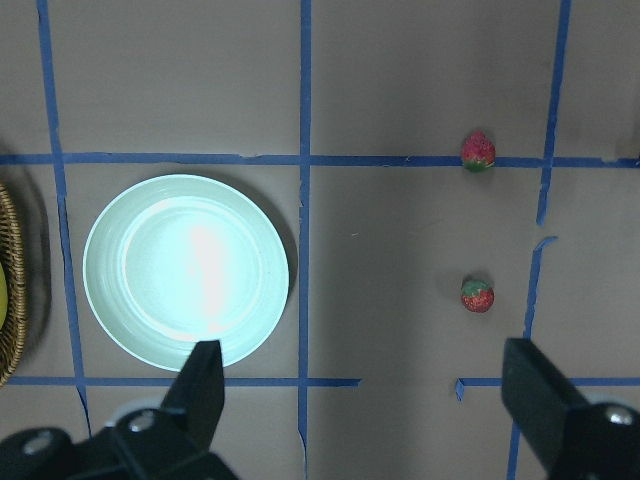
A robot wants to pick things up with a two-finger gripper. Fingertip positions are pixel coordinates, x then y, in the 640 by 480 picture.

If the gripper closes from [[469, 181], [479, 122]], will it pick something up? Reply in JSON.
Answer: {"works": true}

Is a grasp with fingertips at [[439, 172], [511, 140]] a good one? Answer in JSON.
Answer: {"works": true}

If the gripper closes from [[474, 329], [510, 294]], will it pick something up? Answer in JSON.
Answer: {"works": false, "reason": "misses"}

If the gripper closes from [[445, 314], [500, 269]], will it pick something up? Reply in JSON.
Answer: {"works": true}

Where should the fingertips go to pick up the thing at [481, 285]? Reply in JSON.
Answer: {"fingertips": [[454, 310], [492, 275]]}

